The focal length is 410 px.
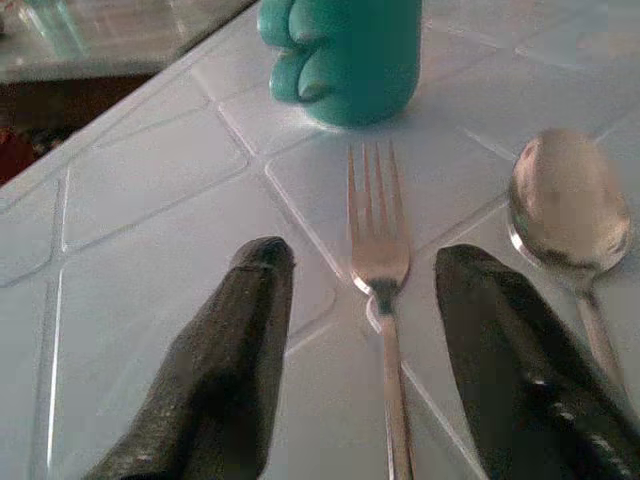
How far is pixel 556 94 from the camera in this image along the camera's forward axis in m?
0.231

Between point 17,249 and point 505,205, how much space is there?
0.229 metres

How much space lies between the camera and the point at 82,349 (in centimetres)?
14.5

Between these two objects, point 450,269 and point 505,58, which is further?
point 505,58

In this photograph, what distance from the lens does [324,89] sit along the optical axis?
204 mm

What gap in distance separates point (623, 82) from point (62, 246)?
12.44 inches

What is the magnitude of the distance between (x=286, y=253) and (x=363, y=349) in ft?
0.144

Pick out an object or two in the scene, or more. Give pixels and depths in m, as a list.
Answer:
- silver metal spoon (568, 215): 0.139 m
- slim silver metal fork (380, 259): 0.156 m

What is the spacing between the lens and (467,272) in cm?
8.7

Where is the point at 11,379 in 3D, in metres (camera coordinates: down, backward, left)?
(0.051, -0.140, 0.108)

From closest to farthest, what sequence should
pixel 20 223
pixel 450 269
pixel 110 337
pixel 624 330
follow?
pixel 450 269
pixel 624 330
pixel 110 337
pixel 20 223

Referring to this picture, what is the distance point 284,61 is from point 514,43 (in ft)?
0.688

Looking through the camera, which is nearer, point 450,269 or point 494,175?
point 450,269

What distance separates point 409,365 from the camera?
123 millimetres

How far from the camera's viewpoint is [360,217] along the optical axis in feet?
0.576

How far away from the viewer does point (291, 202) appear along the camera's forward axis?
191 millimetres

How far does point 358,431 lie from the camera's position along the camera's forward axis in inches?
4.36

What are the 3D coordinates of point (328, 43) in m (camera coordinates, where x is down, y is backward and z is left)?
(-0.089, -0.187, -0.004)
